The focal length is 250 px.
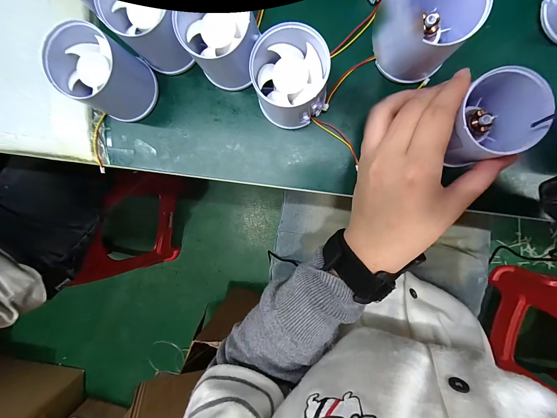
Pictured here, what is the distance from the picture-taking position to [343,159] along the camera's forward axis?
0.212m

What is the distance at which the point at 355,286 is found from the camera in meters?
0.190

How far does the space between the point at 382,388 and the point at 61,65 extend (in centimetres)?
31.9

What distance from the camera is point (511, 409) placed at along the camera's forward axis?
17.0cm

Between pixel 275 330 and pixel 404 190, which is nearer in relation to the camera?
pixel 404 190

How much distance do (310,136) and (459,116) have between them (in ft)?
0.336

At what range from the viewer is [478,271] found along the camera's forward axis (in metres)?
0.388

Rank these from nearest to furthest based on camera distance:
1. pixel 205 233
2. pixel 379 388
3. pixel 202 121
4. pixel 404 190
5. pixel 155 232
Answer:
pixel 404 190, pixel 379 388, pixel 202 121, pixel 155 232, pixel 205 233

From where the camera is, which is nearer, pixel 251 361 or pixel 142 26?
pixel 142 26

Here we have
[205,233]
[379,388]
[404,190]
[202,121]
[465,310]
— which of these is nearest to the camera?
[404,190]

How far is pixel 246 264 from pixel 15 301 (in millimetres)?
641

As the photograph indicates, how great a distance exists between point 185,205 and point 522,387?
2.994 ft

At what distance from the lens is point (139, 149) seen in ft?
0.727

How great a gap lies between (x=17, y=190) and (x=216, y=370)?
1.609 feet

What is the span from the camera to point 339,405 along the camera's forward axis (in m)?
0.172

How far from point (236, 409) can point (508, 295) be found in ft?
3.389

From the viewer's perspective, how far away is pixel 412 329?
0.300 metres

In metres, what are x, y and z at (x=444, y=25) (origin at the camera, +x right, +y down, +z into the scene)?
(0.123, -0.136, 0.186)

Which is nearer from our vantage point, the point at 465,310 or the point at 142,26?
the point at 142,26

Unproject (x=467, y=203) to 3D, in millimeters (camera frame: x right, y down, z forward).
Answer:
(126, -4, 167)

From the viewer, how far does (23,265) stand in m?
0.428

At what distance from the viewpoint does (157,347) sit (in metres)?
1.080

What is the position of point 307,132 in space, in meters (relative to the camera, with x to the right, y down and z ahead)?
(0.024, -0.064, 0.211)
